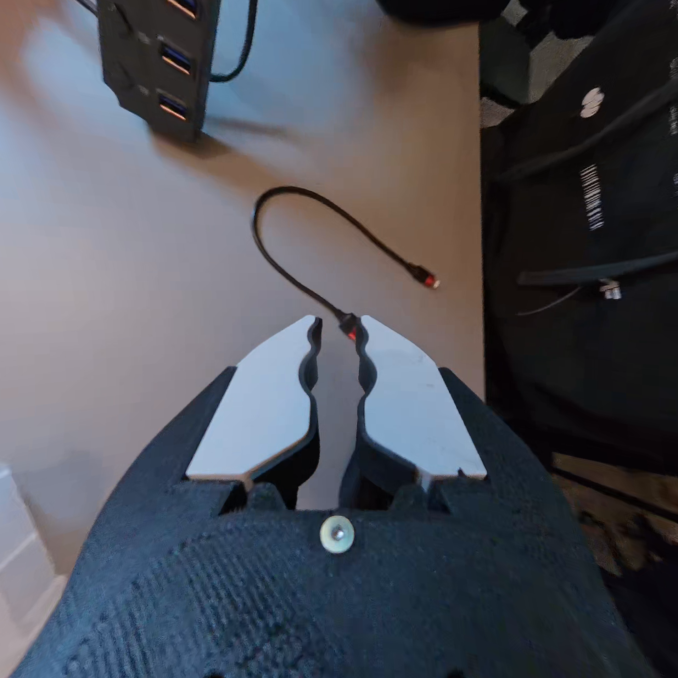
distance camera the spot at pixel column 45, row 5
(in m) 0.159 m
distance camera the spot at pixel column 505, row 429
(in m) 0.074 m
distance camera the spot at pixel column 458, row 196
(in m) 0.260 m
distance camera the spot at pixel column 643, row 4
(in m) 0.196 m
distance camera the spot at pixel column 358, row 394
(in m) 0.221 m
